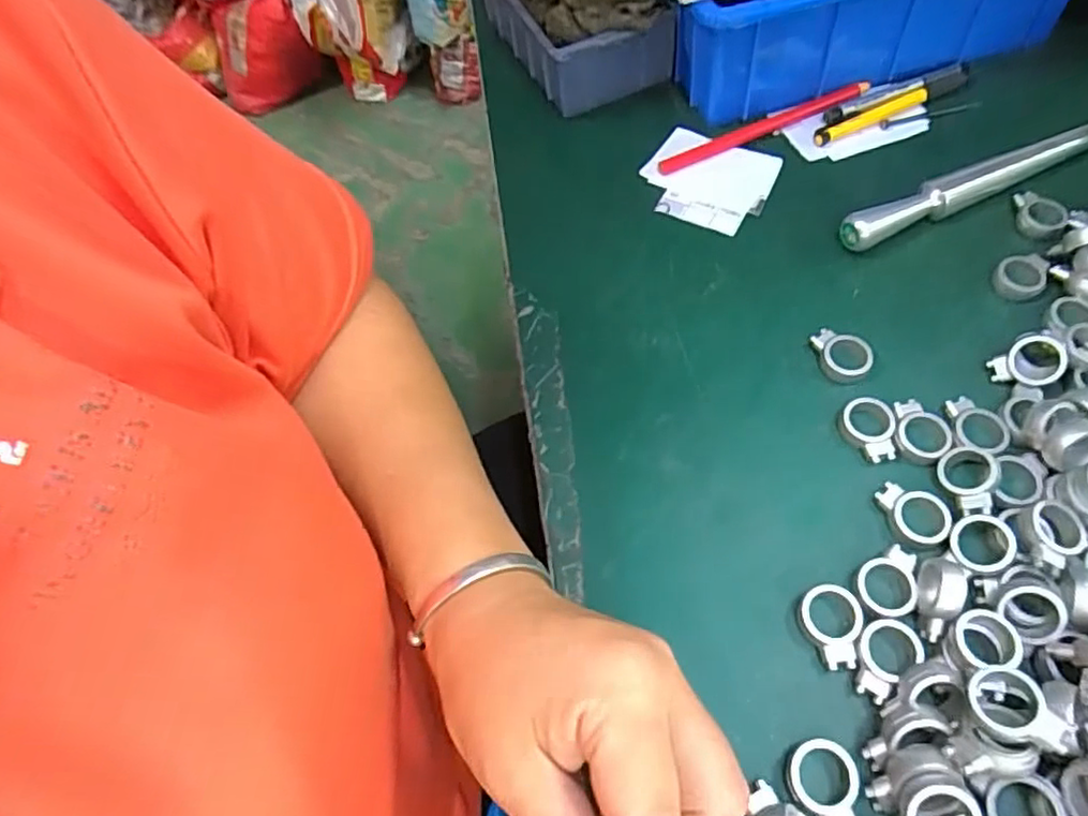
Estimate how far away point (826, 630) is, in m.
0.284
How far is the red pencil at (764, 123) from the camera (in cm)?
45.2
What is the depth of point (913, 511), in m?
0.307
